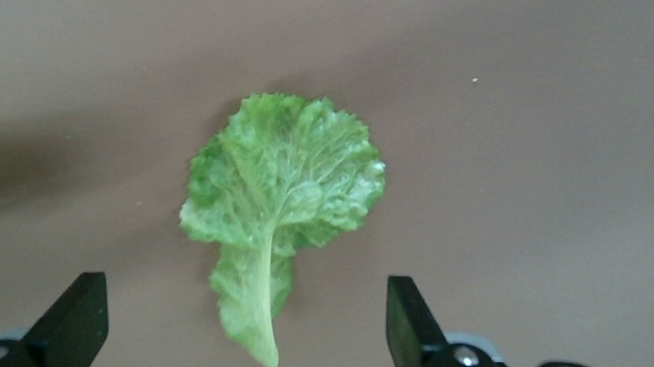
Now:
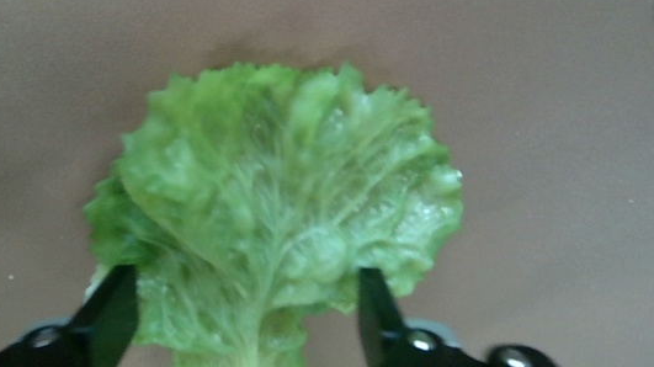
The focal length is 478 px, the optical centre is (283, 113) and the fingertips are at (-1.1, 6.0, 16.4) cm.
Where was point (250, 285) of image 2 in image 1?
[271, 208]
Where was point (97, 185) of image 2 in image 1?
[200, 149]
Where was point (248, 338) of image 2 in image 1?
[266, 240]
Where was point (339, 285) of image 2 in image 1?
[317, 214]
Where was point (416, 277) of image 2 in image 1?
[358, 220]
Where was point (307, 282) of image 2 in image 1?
[300, 209]
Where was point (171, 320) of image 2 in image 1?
[227, 228]
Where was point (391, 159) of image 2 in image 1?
[347, 151]
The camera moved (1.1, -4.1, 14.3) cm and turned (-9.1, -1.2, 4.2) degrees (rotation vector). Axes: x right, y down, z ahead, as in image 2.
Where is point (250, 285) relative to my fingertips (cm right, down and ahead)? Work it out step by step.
Same point in image 1: (271, 208)
Lens distortion: small
Corrected for the turn = (271, 208) rotated by (9.1, 1.2, -4.2) degrees = (285, 131)
Shift in y = 131 - 285 = -154 px
Pixels from centre = 131 - 113 = 18 px
Depth = (focal length * move down - pixels from centre * move ahead) / shift = (478 * (-4.1) - 18 * 14.3) / (-154) = (-1959.8 - 257.4) / (-154) = -2217.2 / (-154) = 14.4 cm
Right of the camera = (x - centre x) * depth / focal length = (250 - 283) * 14.4 / 478 = -1.0 cm
Down from the camera = (y - centre y) * depth / focal length = (285 - 113) * 14.4 / 478 = 5.2 cm
Offset = (right, down, depth) - fingertips = (-1.0, 5.2, 14.4) - (-1.1, 6.0, 16.4) = (0.1, -0.8, -2.0) cm
Between the fingers? yes
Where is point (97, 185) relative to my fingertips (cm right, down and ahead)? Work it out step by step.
Same point in image 1: (200, 149)
Lens distortion: small
Corrected for the turn = (200, 149) rotated by (9.1, 1.2, -4.2) degrees = (210, 79)
Shift in x = 210 - 97 = 113 px
Pixels from centre = 210 - 283 = -73 px
Depth = (focal length * move right - pixels from centre * move ahead) / shift = (478 * 1.1 - (-73) * 14.3) / 113 = (525.8 - (-1043.9)) / 113 = 1569.7 / 113 = 13.9 cm
Right of the camera = (x - centre x) * depth / focal length = (97 - 283) * 13.9 / 478 = -5.4 cm
Down from the camera = (y - centre y) * depth / focal length = (185 - 113) * 13.9 / 478 = 2.1 cm
Offset = (right, down, depth) - fingertips = (-5.4, 2.1, 13.9) - (-1.1, 6.0, 16.4) = (-4.3, -3.9, -2.5) cm
Between the fingers? no
